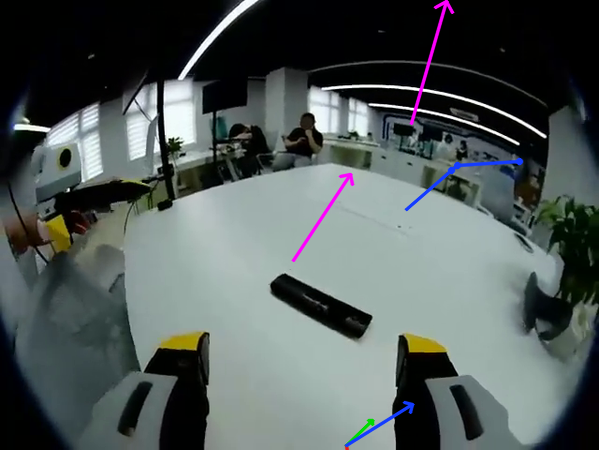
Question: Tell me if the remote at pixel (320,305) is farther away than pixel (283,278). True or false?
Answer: False

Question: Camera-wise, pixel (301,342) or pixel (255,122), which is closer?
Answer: Pixel (301,342)

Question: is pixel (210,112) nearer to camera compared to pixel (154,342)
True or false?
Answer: False

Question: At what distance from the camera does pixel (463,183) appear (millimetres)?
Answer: Roughly 2968 millimetres

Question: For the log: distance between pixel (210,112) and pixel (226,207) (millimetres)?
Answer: Roughly 1587 millimetres

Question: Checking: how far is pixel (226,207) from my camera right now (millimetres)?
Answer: Roughly 567 millimetres

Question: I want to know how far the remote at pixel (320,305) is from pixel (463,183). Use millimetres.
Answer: Roughly 4512 millimetres

